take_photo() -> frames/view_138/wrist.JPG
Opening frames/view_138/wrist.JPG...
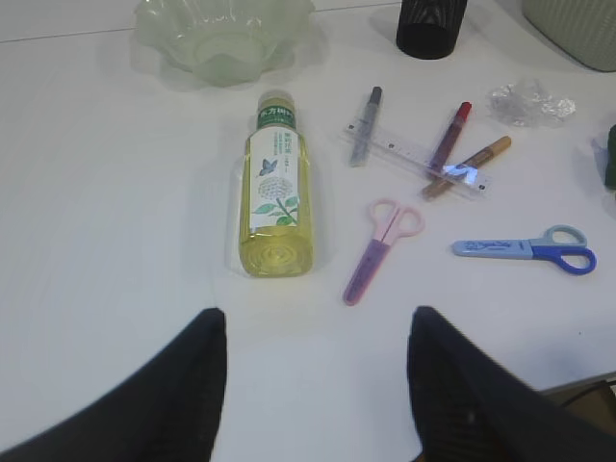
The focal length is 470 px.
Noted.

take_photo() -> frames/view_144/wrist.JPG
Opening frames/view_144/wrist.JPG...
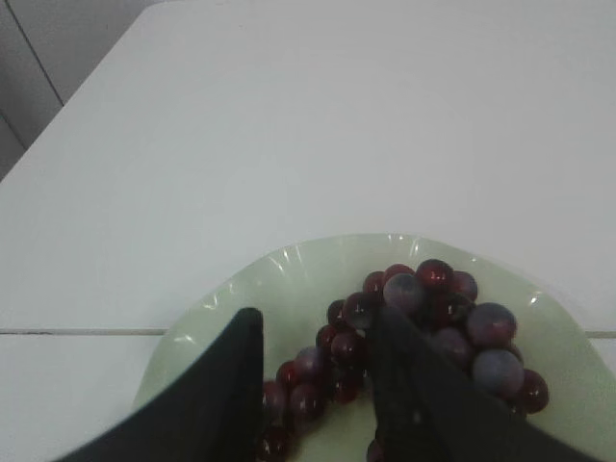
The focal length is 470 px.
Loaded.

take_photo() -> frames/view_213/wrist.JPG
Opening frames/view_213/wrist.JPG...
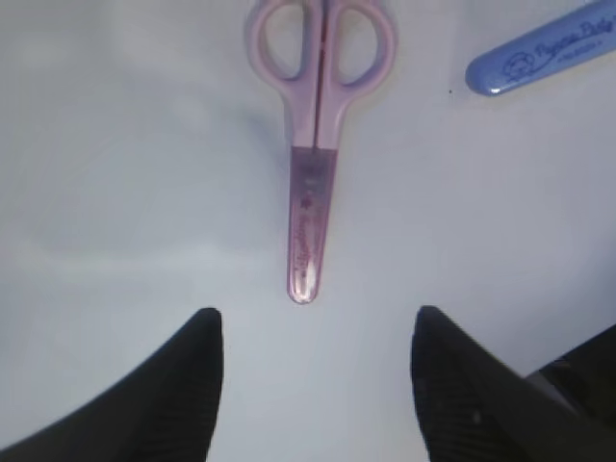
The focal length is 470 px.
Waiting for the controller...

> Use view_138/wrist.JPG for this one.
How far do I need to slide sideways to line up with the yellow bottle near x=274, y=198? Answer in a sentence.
Lining my fingers up with the yellow bottle near x=274, y=198 takes a sideways move of 3 centimetres left.
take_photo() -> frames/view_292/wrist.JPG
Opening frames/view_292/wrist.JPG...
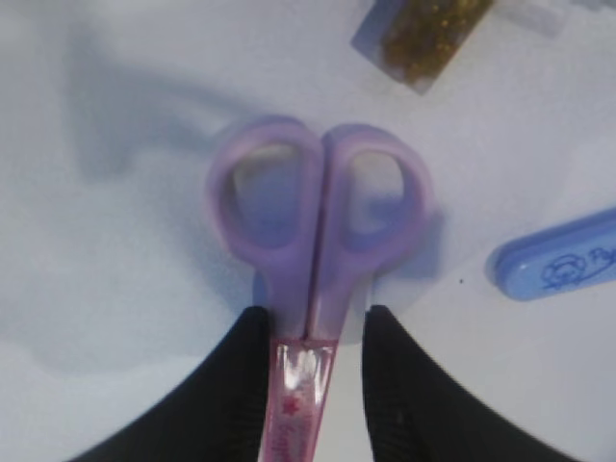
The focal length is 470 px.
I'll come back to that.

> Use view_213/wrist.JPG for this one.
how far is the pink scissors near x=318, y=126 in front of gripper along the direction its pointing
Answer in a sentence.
The pink scissors near x=318, y=126 lie ahead of the gripper tips, along the gripper axis, by 9 centimetres.
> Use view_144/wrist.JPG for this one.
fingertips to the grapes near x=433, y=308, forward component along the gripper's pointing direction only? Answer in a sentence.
Depth-wise, along the approach, the grapes near x=433, y=308 lie in front of the fingers by 9 centimetres.
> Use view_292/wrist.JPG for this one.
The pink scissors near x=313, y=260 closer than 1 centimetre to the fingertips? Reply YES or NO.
NO
